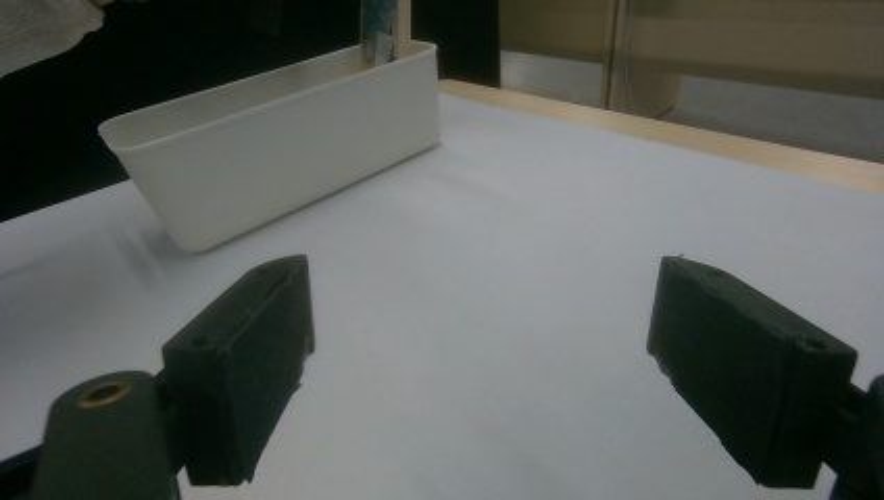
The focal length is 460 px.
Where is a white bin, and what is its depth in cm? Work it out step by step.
Position in the image: (282, 134)
Edge pixels: (140, 189), (437, 100)
Span in the image = √((437 - 140)² + (189 - 100)²) = 310 px
True span ≈ 25.5 cm
Distance = focal length × true span / span in the image = 460 × 25.5 / 310 = 37.8 cm
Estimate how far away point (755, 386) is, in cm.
7.3
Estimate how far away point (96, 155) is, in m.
0.559
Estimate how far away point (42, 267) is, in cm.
36.7
